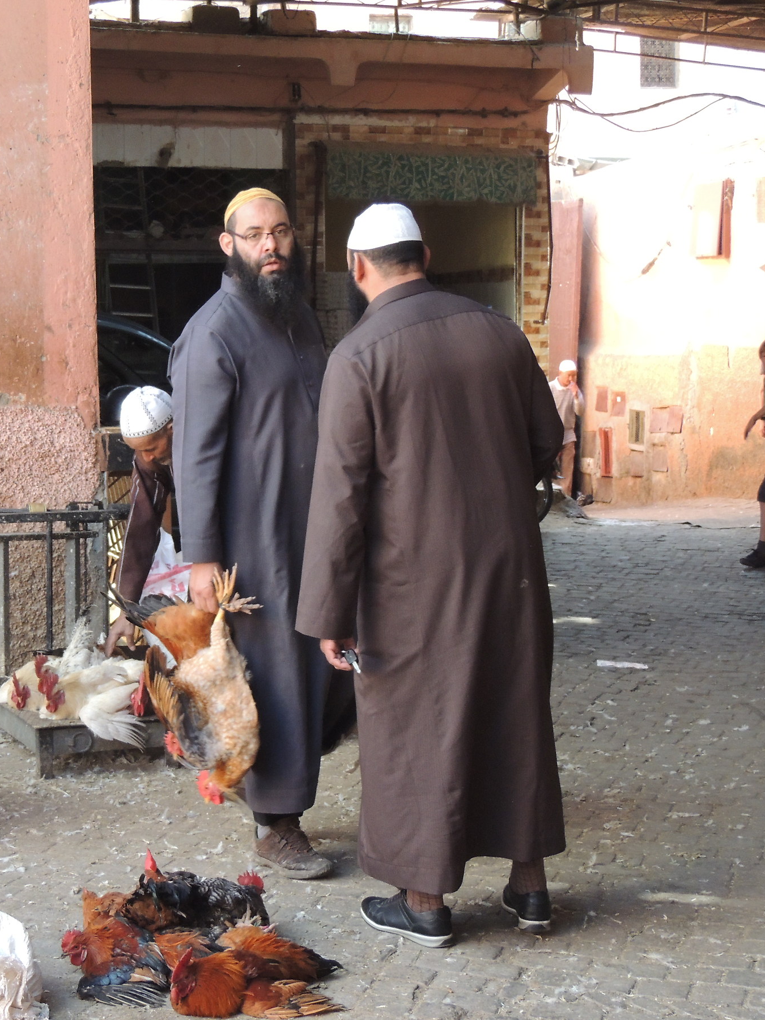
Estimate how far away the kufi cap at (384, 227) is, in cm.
478.1
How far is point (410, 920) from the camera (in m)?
4.588
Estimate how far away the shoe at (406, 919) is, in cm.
464.1
